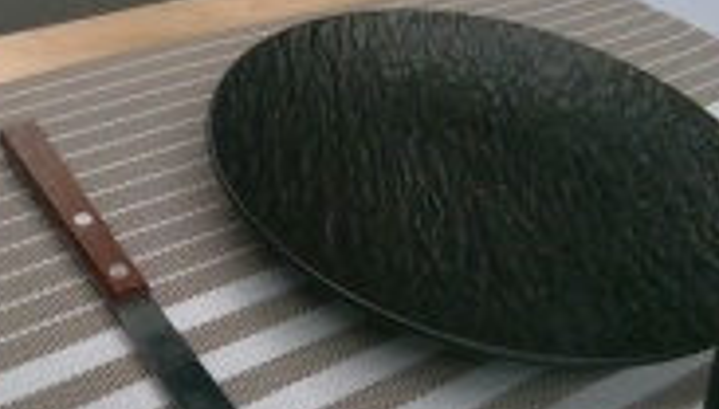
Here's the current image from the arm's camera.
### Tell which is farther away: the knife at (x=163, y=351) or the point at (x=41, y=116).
the point at (x=41, y=116)

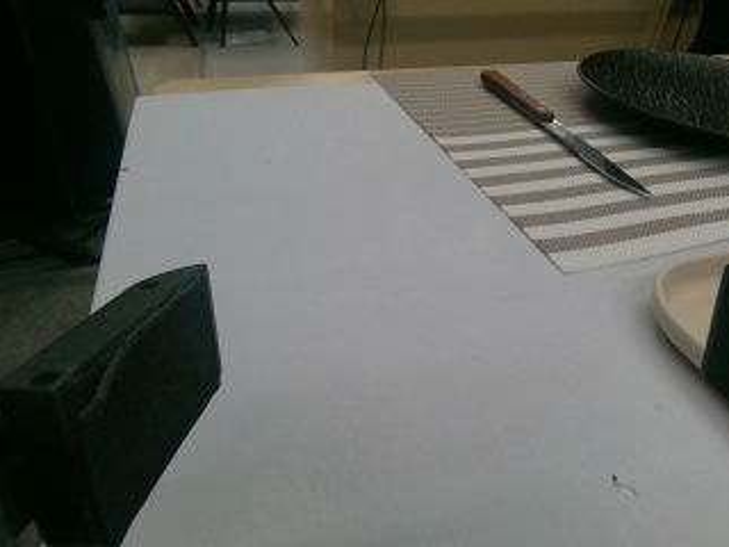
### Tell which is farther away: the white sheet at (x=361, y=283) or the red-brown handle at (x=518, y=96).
the red-brown handle

